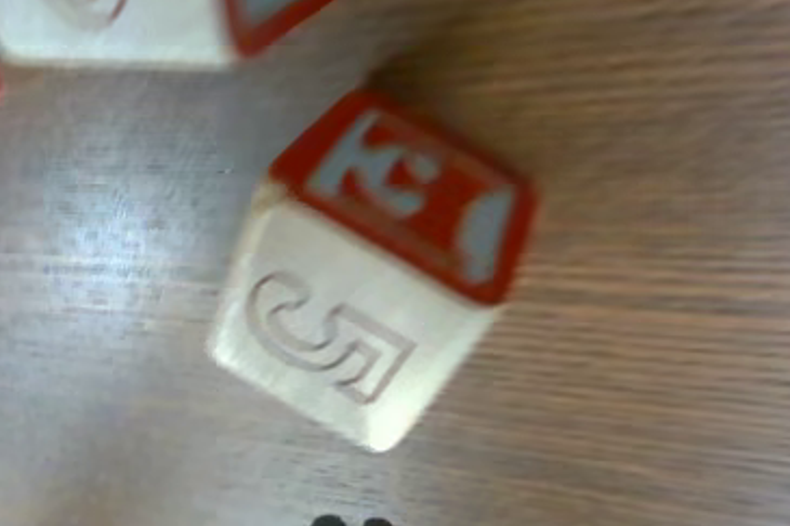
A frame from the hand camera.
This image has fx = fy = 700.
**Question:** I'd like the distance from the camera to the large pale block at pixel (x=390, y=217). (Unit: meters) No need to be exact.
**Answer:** 0.08 meters

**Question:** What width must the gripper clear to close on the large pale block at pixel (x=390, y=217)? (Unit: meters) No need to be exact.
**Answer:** 0.03 meters

